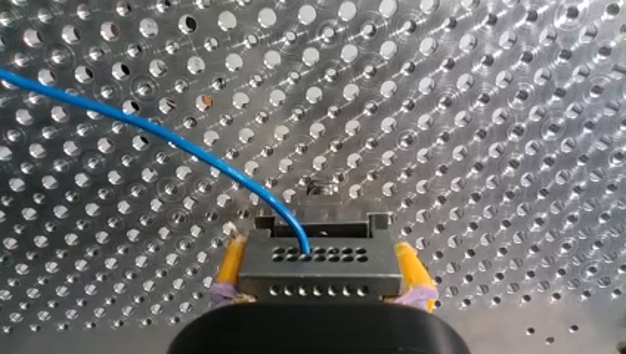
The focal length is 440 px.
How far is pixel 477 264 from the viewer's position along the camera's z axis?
287 mm

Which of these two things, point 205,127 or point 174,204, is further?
point 174,204

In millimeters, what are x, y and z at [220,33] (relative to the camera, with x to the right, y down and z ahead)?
(-48, -79, 225)

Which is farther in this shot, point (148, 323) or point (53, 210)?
point (148, 323)

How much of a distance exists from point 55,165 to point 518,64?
26.2 cm

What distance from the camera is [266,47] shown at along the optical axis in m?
0.228

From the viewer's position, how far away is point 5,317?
309mm

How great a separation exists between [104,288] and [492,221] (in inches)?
10.00

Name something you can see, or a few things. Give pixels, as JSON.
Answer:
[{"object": "blue cable", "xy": [149, 129]}, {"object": "grey connector", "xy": [319, 264]}]

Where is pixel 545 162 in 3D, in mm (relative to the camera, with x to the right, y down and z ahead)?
(132, -15, 257)

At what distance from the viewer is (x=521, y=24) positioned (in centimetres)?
22.2

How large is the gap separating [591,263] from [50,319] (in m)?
0.363

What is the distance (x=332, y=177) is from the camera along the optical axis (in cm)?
26.0

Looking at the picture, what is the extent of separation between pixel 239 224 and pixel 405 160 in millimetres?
107

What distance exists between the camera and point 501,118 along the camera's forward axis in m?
0.245

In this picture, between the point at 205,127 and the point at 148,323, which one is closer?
the point at 205,127

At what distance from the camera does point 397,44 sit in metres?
0.227

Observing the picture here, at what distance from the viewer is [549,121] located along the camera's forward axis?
24.4 cm
